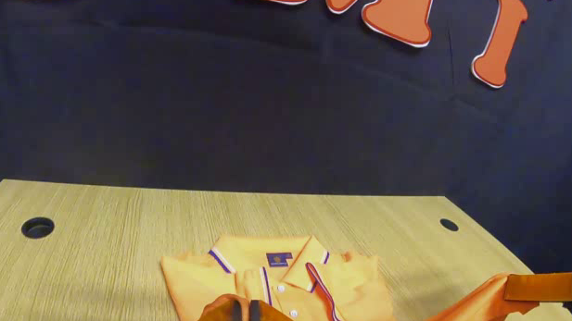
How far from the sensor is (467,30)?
489 millimetres

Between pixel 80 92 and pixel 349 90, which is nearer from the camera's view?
pixel 80 92

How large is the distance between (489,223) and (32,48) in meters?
1.393

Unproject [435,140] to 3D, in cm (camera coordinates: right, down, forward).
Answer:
(34.6, -5.8, 62.4)

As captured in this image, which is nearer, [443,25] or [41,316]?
[41,316]

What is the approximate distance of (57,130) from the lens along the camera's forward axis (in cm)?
40.1

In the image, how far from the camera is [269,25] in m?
0.420

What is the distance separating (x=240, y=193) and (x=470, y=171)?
0.631 metres

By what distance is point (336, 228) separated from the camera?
0.537 m

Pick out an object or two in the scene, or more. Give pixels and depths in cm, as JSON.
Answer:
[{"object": "wooden table", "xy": [49, 313], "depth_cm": 21.6}, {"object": "orange shirt", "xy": [290, 287], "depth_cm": 36.5}]

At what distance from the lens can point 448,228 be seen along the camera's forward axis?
0.612m

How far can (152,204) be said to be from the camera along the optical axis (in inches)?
18.98

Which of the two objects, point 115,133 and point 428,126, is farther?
point 428,126

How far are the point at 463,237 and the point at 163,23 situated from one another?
0.765m

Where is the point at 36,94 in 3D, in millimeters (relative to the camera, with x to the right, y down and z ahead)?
(-406, -139, 355)

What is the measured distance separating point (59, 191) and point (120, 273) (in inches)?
10.28

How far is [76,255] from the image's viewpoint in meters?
0.318

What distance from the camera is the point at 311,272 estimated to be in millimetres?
388
